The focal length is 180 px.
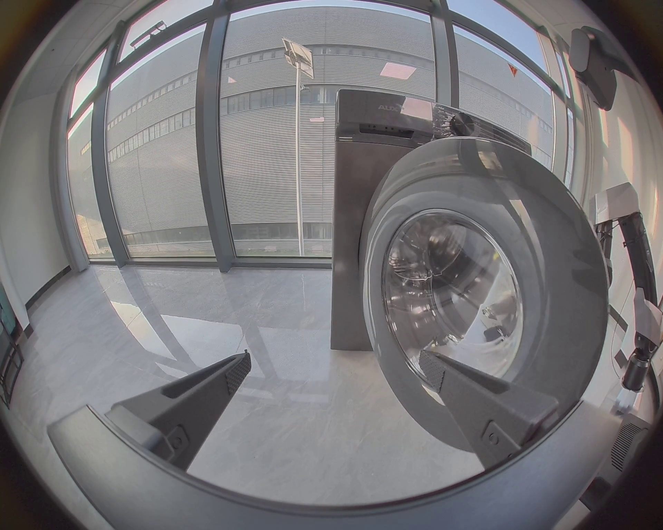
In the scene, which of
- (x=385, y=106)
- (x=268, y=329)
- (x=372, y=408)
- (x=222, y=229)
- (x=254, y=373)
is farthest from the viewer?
(x=222, y=229)

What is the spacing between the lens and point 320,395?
52.6cm

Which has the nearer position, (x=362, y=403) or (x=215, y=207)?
(x=362, y=403)

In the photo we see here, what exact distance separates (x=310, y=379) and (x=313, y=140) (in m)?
1.209

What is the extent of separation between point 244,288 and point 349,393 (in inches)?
33.02

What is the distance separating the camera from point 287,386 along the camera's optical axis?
547mm

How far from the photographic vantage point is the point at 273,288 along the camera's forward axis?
106.3cm

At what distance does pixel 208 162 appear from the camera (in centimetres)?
87.8

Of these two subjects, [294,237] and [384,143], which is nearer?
[384,143]

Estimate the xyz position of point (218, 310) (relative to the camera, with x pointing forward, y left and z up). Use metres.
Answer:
(0.862, 0.606, -0.250)

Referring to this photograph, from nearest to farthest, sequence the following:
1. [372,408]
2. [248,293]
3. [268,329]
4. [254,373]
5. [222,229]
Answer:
[372,408], [254,373], [268,329], [248,293], [222,229]

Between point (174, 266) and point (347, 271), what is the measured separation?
5.241 ft

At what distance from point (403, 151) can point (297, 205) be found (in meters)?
0.890

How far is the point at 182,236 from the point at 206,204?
1.638 ft

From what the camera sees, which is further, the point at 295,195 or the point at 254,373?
the point at 295,195

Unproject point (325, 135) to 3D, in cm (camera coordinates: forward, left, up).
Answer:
(92.1, 3.3, 76.6)

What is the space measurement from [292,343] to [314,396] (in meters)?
0.250

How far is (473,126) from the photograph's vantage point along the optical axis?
0.940 ft

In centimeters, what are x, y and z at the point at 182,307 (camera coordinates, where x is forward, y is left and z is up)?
(84.8, 86.5, -25.3)

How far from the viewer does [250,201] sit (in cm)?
111.9

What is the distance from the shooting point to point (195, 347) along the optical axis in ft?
2.105

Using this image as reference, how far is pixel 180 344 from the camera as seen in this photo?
0.637m

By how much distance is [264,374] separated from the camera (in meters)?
0.583
